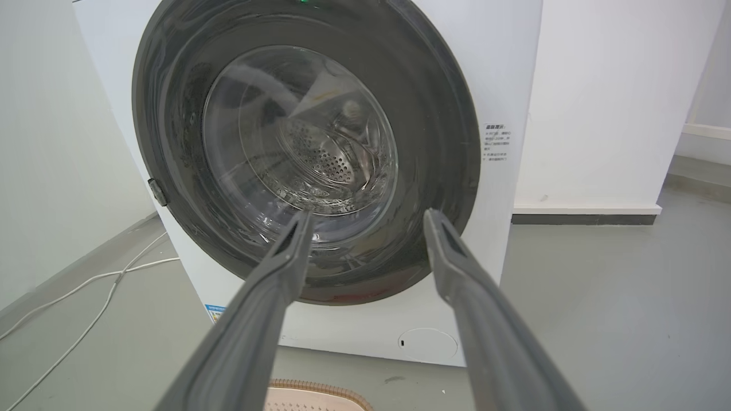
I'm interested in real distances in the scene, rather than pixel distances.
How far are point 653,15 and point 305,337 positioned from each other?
1.210 m

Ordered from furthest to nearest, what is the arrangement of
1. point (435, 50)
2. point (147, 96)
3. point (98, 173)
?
point (98, 173)
point (147, 96)
point (435, 50)

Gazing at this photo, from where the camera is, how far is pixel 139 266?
3.567 ft

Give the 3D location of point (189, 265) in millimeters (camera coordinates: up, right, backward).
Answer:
(-128, -375, -598)

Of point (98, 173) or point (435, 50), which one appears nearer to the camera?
point (435, 50)

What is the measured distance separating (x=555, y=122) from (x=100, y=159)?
167.7 cm

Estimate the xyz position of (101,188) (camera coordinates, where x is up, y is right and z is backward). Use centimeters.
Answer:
(6.7, -106.9, -110.8)

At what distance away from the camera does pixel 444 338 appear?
1.804 ft

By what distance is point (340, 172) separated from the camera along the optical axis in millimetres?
479

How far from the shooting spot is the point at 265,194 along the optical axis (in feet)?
1.720

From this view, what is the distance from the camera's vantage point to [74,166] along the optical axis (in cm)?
101.1

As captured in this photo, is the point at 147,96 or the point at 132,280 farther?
the point at 132,280

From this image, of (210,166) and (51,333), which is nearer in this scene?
(210,166)

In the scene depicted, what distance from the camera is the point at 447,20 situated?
30.9 cm

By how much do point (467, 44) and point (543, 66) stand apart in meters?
0.700

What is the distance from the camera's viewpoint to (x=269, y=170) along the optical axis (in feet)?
1.664

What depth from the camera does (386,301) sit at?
53.1 cm

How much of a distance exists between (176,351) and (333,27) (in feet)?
2.777

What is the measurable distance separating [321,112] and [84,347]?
0.967 metres

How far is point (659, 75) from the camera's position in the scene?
767 millimetres

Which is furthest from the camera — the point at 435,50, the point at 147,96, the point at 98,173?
the point at 98,173

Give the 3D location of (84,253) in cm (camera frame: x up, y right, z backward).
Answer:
(-19.3, -113.5, -109.9)

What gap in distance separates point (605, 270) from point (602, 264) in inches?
1.07
